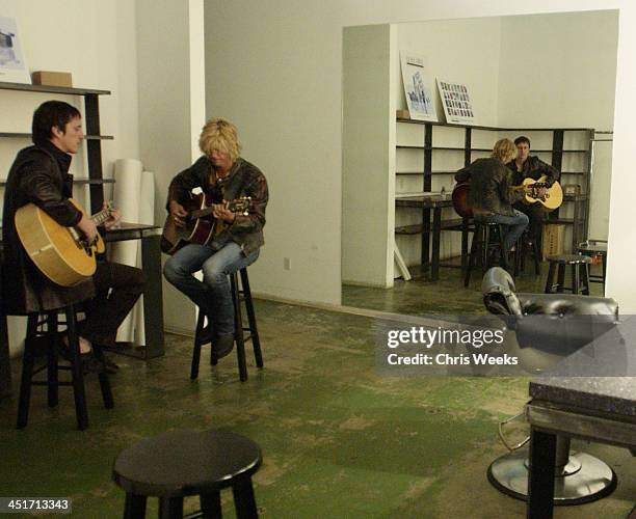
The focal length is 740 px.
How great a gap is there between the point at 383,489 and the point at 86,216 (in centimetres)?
202

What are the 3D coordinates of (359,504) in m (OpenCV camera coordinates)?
(0.16, 0.97, 2.93)

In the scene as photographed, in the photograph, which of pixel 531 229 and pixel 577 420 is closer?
pixel 577 420

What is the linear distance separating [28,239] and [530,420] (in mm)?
2582

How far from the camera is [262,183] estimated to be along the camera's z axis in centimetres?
436

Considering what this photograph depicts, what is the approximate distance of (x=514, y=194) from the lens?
559cm

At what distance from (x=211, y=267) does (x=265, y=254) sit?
272 cm

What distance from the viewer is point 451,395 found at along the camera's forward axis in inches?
167

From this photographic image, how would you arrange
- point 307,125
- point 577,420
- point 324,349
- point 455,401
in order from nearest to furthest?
1. point 577,420
2. point 455,401
3. point 324,349
4. point 307,125

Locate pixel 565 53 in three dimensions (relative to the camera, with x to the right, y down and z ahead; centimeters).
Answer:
(177, -147, 526)

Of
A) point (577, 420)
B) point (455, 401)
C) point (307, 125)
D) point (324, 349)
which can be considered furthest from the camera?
point (307, 125)

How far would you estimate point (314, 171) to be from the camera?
649 cm

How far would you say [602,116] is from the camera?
200 inches

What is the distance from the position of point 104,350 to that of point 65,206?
1.68 m

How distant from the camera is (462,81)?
5.86m

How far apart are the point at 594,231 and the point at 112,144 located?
3567 millimetres

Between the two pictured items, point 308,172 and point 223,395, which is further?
point 308,172

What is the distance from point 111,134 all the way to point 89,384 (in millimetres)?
2022

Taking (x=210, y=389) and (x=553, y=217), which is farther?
(x=553, y=217)

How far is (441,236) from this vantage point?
6102 mm

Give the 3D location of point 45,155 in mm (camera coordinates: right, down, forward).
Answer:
(-1307, -501, 3541)

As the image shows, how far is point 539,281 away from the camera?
5.43m

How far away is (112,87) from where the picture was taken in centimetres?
554
